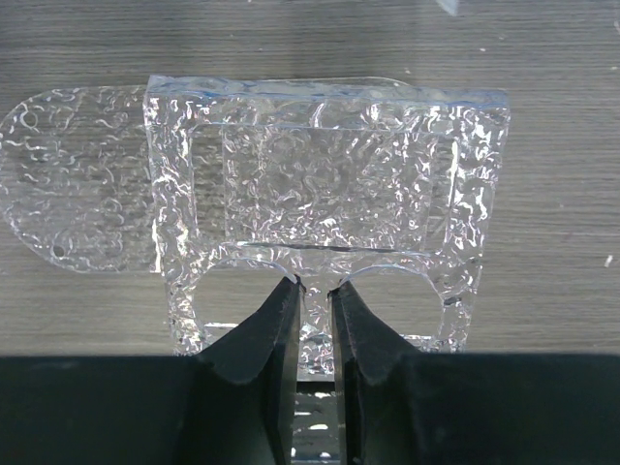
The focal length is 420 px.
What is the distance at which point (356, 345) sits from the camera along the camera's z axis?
8.6 centimetres

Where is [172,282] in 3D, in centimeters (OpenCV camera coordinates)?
(-4.8, 1.7, 14.7)

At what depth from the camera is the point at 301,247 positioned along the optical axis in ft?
0.493

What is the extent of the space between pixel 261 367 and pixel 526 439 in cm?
4.9

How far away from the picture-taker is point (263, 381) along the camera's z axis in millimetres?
62

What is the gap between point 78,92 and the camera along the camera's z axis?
25.5cm

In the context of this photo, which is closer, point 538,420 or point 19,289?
point 538,420

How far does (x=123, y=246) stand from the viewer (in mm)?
283

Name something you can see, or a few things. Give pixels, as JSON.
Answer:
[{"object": "flat oval clear plate", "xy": [63, 203]}, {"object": "small clear tray", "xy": [325, 184]}]

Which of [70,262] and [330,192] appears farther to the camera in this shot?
[70,262]

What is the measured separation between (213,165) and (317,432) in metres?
0.254

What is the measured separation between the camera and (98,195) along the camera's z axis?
27.4cm

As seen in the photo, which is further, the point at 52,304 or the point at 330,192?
the point at 52,304

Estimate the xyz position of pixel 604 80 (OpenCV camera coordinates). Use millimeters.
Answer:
(176, -91, 243)

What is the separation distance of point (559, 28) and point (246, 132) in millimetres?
210

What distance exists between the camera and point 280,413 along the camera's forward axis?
78 mm

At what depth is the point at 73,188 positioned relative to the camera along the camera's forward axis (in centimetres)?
27.3

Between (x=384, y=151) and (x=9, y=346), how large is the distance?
317 millimetres
